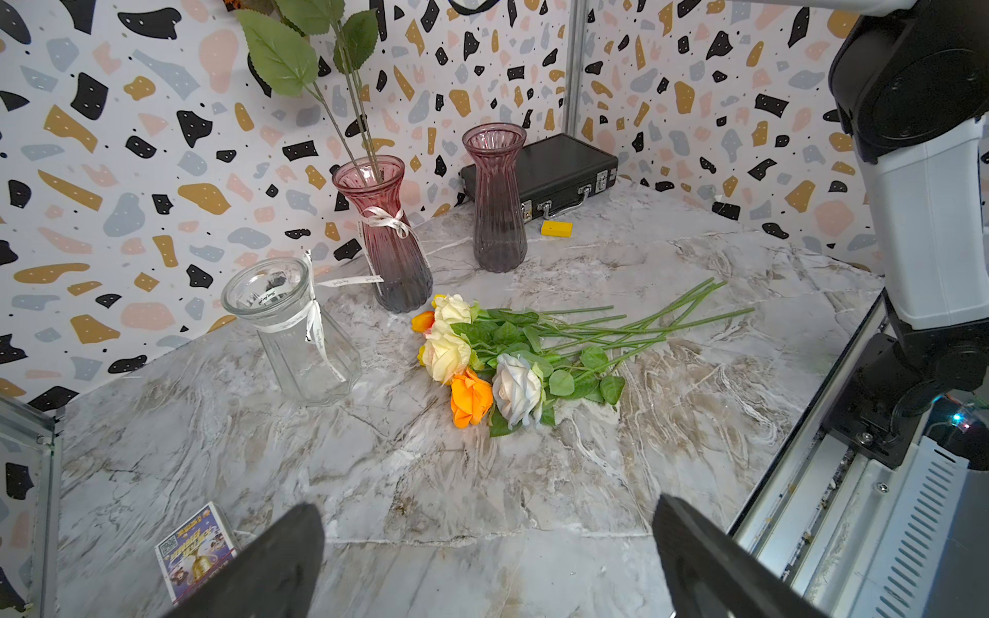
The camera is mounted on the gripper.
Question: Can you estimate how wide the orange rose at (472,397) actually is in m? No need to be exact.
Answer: 0.05 m.

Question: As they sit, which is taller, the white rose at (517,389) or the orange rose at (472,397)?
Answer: The white rose.

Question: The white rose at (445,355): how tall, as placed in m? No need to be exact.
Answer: 0.09 m.

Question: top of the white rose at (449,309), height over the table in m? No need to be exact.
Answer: 0.08 m.

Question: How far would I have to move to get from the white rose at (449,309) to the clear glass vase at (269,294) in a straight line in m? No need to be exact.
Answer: 0.22 m.

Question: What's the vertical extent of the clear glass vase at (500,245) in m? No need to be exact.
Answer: 0.21 m.

